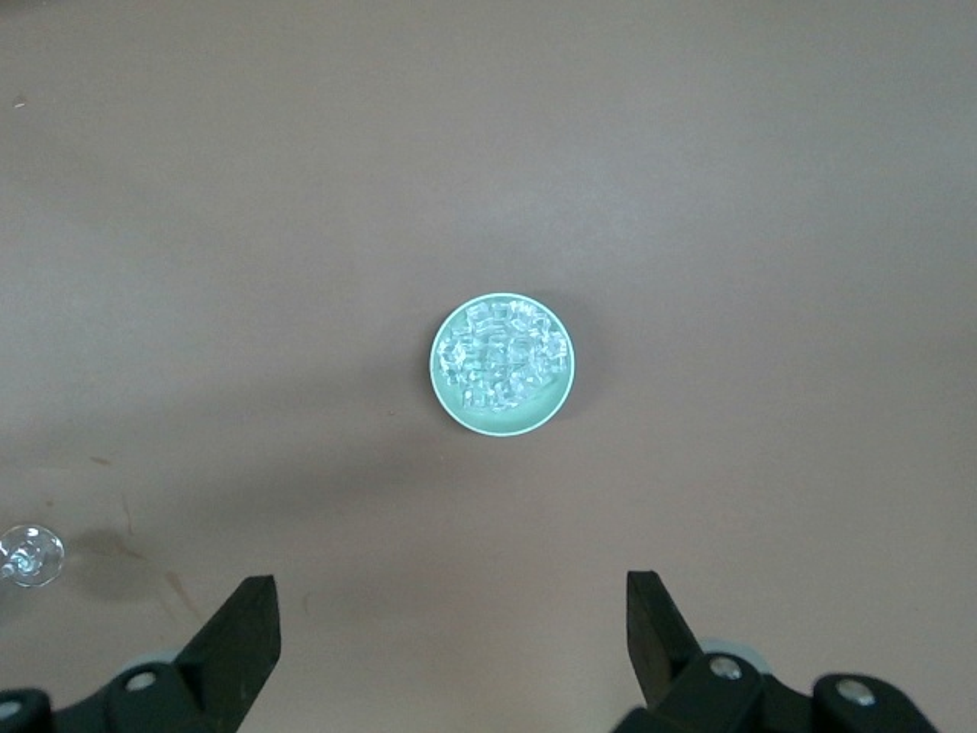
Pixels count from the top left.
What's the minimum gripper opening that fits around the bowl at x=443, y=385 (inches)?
5.3 in.
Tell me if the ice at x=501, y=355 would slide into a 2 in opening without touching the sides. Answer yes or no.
No.
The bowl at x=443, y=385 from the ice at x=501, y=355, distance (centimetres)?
6.2 cm.
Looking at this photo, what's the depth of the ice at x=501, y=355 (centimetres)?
56.4 cm.
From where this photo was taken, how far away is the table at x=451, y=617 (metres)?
0.641 m.
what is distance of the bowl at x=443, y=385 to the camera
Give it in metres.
0.556 m.
